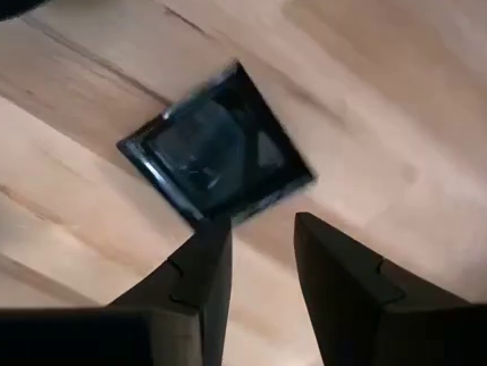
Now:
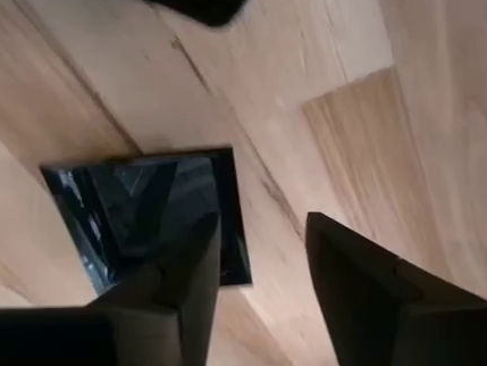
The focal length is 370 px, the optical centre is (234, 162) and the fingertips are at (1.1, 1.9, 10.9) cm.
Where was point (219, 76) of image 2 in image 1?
[213, 22]
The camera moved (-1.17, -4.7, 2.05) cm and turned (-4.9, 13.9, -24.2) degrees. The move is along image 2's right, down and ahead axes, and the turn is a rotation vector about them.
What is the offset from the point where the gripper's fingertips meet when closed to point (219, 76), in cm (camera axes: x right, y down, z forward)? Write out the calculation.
In image 1: (213, 22)
Lens distortion: small
With the camera's turn undone = (213, 22) rotated by (4.9, -13.9, 24.2) degrees = (192, -34)
Disparity in y = -34 - 76 = -110 px
Pixels from centre = -34 - 162 = -196 px
Depth = (focal length × move down - pixels from centre × move ahead) / disparity = (370 × (-4.7) - (-196) × 2.05) / (-110) = (-1739 - (-401.8)) / (-110) = -1337.2 / (-110) = 12.2 cm
Right of the camera = (x - centre x) × depth / focal length = (219 - 234) × 12.2 / 370 = -0.5 cm
Down from the camera = (y - centre y) × depth / focal length = (76 - 162) × 12.2 / 370 = -2.8 cm
From the fingertips = (right, down, depth) - fingertips = (-0.5, -2.8, 12.2) - (1.1, 1.9, 10.9) = (-1.6, -4.7, 1.3) cm
Would closing now pinch that exact spot? no
